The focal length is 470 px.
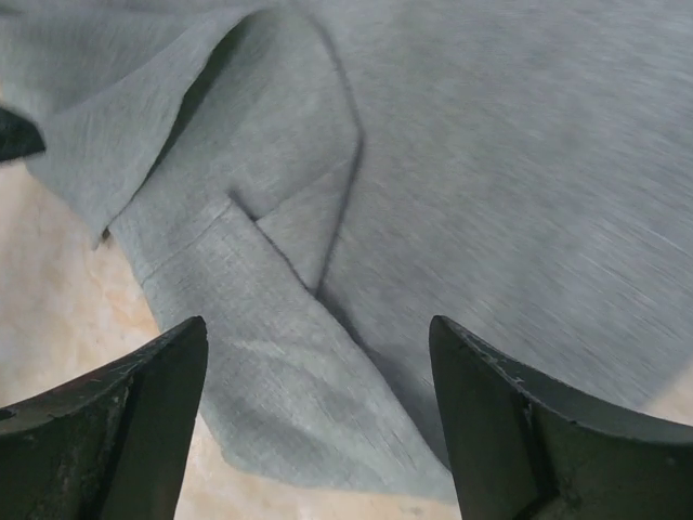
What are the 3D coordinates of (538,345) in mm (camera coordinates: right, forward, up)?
(77, 191, -34)

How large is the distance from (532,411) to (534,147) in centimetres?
13.8

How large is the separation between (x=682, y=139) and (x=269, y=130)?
17.7 cm

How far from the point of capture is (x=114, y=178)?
0.282 meters

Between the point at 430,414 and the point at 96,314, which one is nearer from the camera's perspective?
the point at 430,414

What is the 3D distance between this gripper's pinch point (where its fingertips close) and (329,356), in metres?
0.080

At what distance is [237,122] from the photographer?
24.7cm

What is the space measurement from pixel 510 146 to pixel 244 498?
219 millimetres

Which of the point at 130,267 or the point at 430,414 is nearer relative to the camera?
the point at 430,414

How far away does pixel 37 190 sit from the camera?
0.312 m

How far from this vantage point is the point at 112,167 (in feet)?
0.925

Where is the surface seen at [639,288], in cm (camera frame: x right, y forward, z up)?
(10.9, 17.7, -1.1)

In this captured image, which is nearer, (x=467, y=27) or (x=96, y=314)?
(x=467, y=27)

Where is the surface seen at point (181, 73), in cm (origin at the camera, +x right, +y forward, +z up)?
(-9.3, 25.9, 10.5)

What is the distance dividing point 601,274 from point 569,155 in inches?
1.89

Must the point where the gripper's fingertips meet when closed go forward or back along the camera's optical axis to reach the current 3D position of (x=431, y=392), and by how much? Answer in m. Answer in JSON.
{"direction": "forward", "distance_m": 0.059}

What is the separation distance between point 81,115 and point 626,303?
31.7 cm

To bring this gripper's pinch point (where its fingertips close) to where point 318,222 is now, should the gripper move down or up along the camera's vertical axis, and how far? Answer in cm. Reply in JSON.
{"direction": "up", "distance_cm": 4.0}

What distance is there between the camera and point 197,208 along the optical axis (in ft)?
0.845

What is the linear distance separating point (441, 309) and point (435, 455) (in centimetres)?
6.5

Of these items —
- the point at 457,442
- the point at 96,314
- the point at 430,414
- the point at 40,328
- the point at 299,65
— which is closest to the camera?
the point at 457,442

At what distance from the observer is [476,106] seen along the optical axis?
20.0 centimetres

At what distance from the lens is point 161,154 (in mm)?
256

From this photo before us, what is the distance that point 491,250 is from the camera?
198 mm

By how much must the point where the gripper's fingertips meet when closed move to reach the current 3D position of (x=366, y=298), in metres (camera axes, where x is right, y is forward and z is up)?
(0.018, 0.071, 0.004)

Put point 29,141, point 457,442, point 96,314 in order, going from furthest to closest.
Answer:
point 96,314 → point 29,141 → point 457,442

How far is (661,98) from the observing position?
17.5 cm
